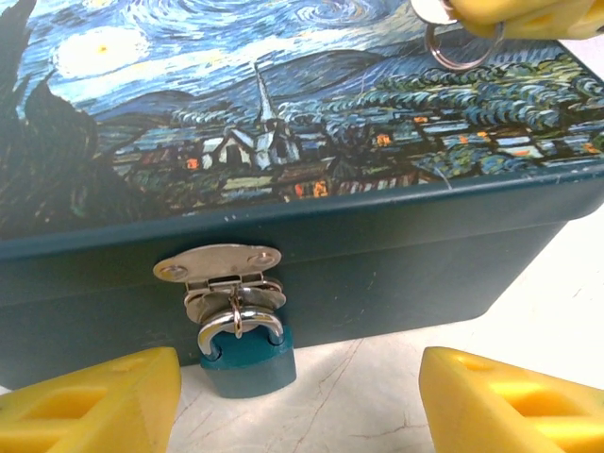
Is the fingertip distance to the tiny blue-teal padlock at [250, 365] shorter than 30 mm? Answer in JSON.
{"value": true}
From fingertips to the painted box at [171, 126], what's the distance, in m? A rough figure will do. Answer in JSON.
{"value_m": 0.06}
